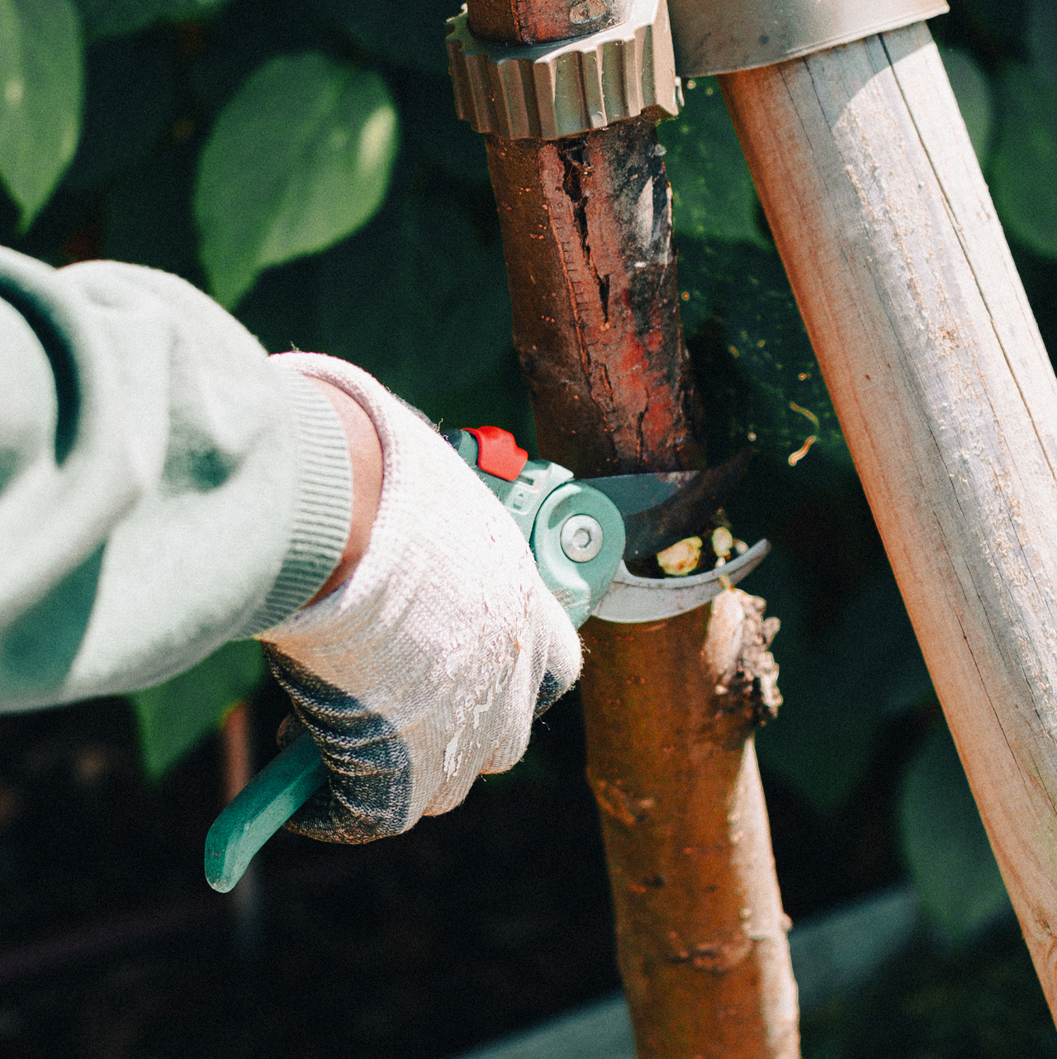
The red safety latch has a depth from the camera of 48 cm.
The pruning shears is at a depth of 48 cm.
Comparing how far the green pruner handle seen at <565, 576> and the white knit glove are from the camera, the farther is the green pruner handle.
The Euclidean distance from the white knit glove seen at <419, 638> to the green pruner handle seen at <565, 576> measures 9 cm.
Between pixel <241, 111> and pixel <599, 355>, the one that lies farther from the camera is pixel <241, 111>.
Pixel <225, 401> is at a depth of 37 cm.
The 3D distance between the red safety latch seen at <498, 453> and the pruning shears seen at <566, 567> comes to 4 cm.
